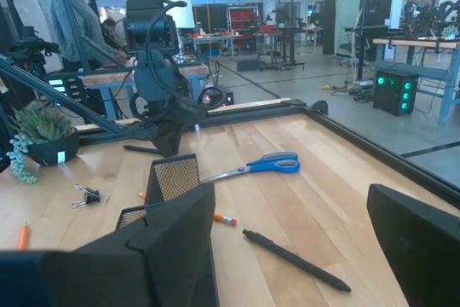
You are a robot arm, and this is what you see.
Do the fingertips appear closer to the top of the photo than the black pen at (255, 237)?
yep
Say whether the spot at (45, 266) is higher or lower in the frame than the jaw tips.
lower
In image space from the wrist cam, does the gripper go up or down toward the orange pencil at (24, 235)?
down
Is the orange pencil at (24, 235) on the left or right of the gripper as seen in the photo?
left
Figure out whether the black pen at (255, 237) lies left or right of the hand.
left
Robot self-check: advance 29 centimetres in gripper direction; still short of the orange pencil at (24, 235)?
nope
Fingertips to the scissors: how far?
41.1 centimetres
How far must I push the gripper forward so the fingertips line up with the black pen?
19.3 centimetres
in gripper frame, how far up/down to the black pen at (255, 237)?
down 16.7 centimetres
